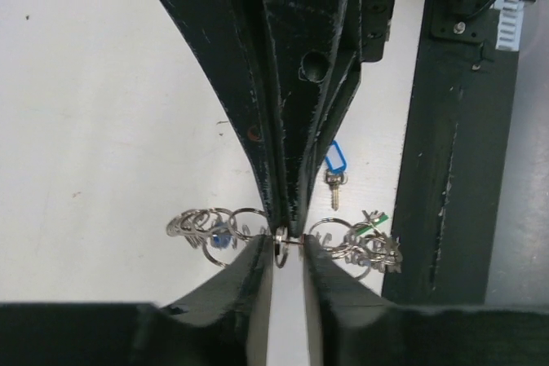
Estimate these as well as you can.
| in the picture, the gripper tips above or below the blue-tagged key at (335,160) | below |
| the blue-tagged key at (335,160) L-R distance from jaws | right: 5.6 cm |
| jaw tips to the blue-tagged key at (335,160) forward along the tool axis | 24.5 cm |
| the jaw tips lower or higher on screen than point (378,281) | higher |
